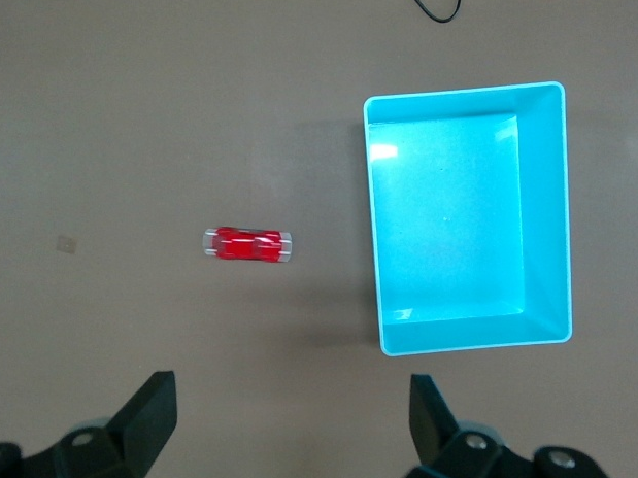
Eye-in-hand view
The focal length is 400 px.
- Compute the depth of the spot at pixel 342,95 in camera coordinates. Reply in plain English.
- Looks like 57.4 cm.
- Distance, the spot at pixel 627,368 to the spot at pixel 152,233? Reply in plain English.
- ~74.5 cm
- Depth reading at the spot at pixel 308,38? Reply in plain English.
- Close to 56.9 cm.
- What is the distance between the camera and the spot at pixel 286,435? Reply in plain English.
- That's 61.5 cm.
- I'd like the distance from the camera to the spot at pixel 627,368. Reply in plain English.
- Maybe 59.4 cm.
